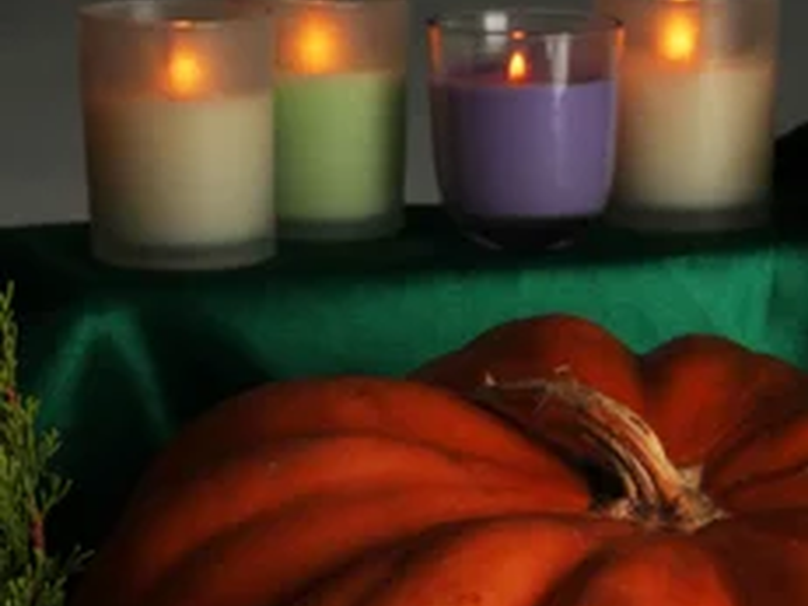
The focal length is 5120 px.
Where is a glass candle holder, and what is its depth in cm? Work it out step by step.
Pixel: (176, 131)
Edges: (166, 1), (190, 267)
Size in pixels = √((190 - 166)² + (267 - 1)²) = 267 px
Physical size ≈ 7.1 cm
Depth = focal length × physical size / size in pixels = 5120 × 7.1 / 267 = 136.1 cm
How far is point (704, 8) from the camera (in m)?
1.418
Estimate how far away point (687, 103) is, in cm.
141.4
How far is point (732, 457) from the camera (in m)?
1.267
